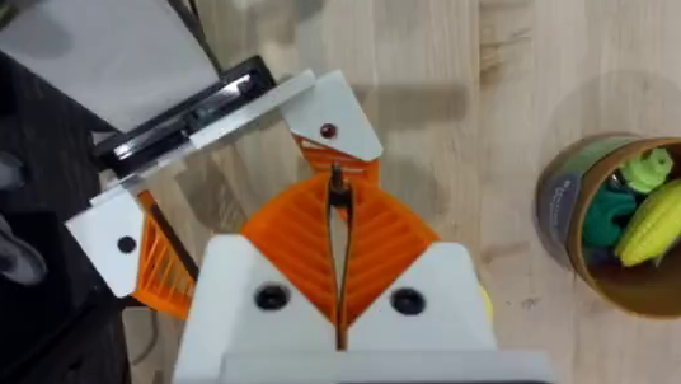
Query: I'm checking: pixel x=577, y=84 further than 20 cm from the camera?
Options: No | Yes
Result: Yes
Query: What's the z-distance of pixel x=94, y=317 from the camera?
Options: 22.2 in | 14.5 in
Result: 14.5 in
